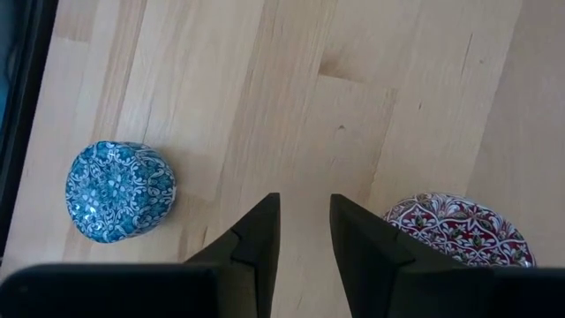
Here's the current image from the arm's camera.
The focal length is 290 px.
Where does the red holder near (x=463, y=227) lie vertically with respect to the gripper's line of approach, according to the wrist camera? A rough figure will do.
9 mm down
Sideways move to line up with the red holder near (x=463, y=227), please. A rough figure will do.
62 mm to the right
